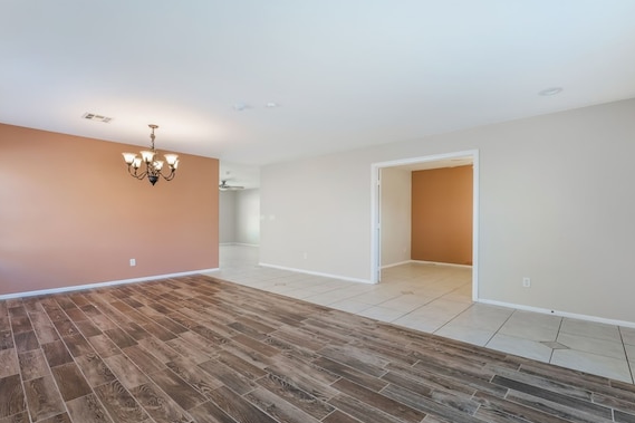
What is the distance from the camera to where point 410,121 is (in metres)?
4.25

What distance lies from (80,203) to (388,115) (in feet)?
17.2

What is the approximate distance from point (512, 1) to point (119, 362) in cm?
396

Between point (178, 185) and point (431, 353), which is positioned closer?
point (431, 353)

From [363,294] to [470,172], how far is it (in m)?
4.78

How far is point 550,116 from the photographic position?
3.93 metres

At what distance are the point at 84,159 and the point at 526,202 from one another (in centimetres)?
698

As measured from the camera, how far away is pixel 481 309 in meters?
4.04

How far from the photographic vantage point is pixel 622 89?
3209 mm

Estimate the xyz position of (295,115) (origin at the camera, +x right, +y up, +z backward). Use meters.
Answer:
(-0.29, 1.26, -4.00)

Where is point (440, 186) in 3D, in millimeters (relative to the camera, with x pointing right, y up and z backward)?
(3299, 653, -8090)

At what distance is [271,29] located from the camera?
2194 millimetres

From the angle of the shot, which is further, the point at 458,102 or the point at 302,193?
the point at 302,193

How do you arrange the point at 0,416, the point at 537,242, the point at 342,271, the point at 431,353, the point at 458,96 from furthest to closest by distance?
the point at 342,271 → the point at 537,242 → the point at 458,96 → the point at 431,353 → the point at 0,416

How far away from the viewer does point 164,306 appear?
416 centimetres

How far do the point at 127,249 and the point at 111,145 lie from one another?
6.32ft

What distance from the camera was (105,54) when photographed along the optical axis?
2522 millimetres

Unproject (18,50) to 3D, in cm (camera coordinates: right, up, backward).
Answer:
(-243, 130, -248)

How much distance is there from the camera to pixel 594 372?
2.40 m

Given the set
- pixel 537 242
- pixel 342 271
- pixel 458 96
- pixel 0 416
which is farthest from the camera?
pixel 342 271

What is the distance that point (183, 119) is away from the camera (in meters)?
4.18

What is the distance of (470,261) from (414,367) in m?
5.89
